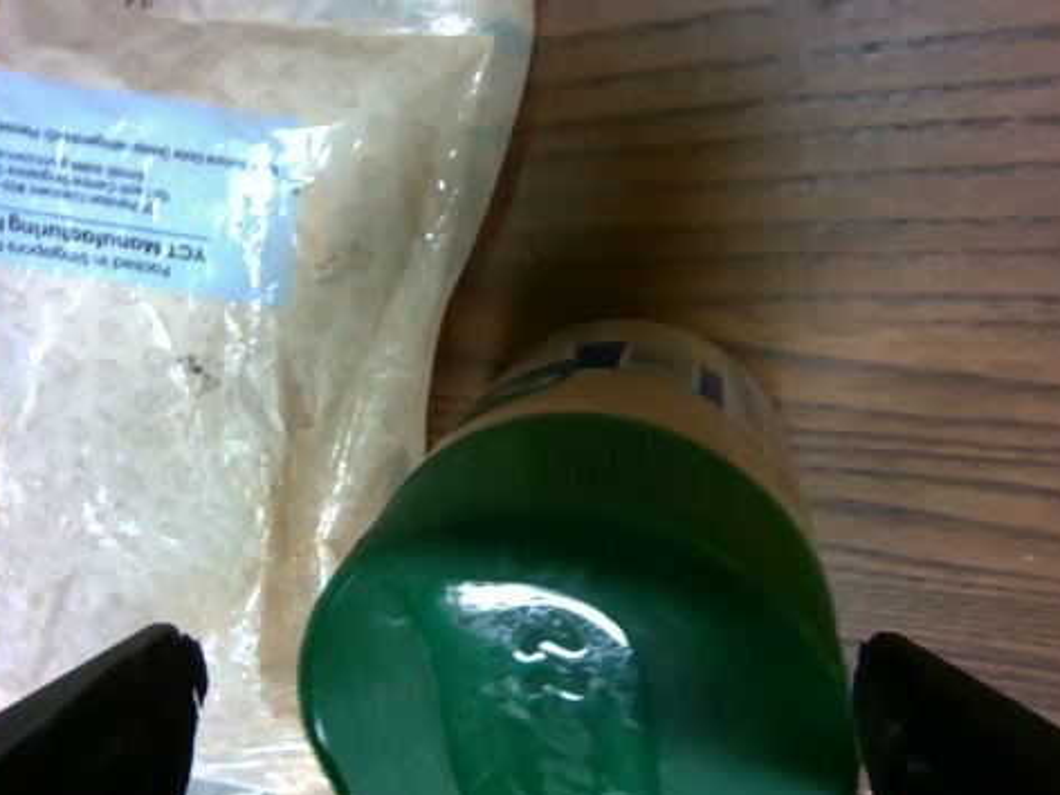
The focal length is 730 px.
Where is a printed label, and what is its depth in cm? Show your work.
Position in the image: (41, 176)
Endpoints: (65, 273), (95, 89)
Apparent span = √((95 − 65)² + (273 − 89)²) = 186 px
Physical span ≈ 3.2 cm
Depth = focal length × physical span ÷ apparent span = 730 × 3.2 ÷ 186 = 12.6 cm
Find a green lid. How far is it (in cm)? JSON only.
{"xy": [576, 654], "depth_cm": 7.6}
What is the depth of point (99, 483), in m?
0.15
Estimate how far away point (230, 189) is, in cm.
12.5
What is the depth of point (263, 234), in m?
0.13
